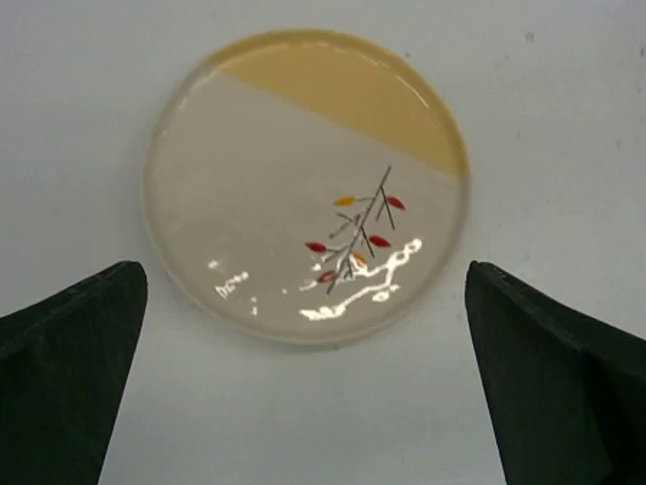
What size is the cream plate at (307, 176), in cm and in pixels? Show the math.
Physical span ≈ 20.9 cm
Opposite edges: (193, 297), (416, 74)
Apparent span = √((416 − 193)² + (297 − 74)²) = 315 px
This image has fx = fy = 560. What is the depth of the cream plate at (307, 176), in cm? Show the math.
Depth = focal length × physical span ÷ apparent span = 560 × 20.9 ÷ 315 = 37.2 cm
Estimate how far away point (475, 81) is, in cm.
41.7
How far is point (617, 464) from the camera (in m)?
0.07
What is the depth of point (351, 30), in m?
0.42
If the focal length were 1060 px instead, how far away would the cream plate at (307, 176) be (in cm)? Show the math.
Depth = focal length × physical span ÷ apparent span = 1060 × 20.9 ÷ 315 = 70.3 cm
